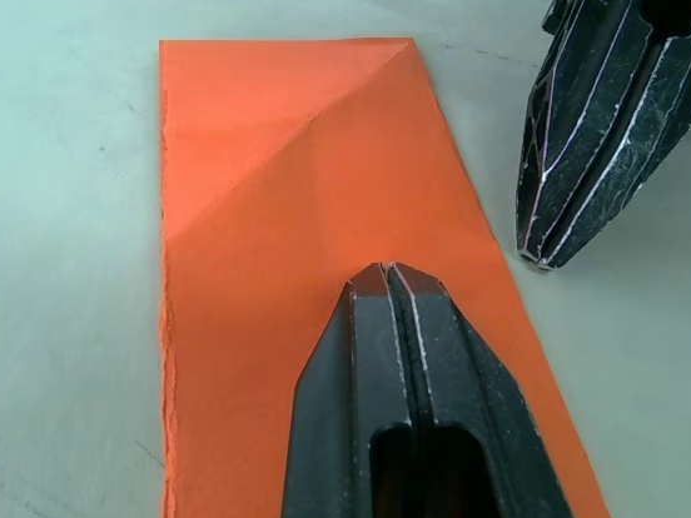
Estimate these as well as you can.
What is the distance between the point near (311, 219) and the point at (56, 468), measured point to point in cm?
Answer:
6.6 centimeters
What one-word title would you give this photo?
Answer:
Origami
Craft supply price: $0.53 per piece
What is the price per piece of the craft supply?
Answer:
$0.53
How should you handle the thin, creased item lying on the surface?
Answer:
Gently, to avoid tearing it
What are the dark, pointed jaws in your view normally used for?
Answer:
Gripping and holding things
